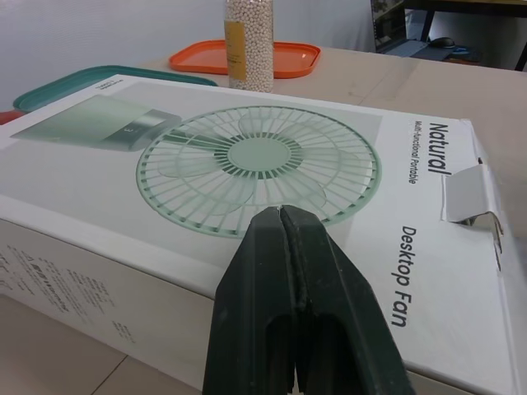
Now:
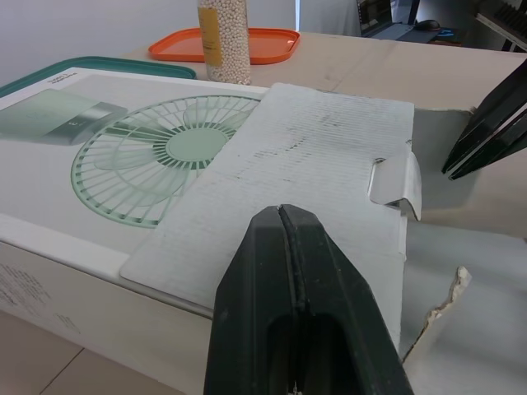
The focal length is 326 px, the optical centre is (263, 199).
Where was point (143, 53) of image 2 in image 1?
[162, 63]
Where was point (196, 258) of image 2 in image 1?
hidden
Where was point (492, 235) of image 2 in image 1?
out of view
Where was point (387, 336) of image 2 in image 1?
on the gripper
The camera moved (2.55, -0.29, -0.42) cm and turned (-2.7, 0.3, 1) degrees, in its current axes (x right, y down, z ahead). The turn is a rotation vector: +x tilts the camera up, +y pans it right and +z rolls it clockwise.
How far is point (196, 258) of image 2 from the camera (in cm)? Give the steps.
Match in image 1: hidden, so can't triangulate
Depth by eye: about 10.0 cm
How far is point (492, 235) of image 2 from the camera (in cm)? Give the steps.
Match in image 1: out of view, so can't triangulate
Depth by eye: about 22.2 cm
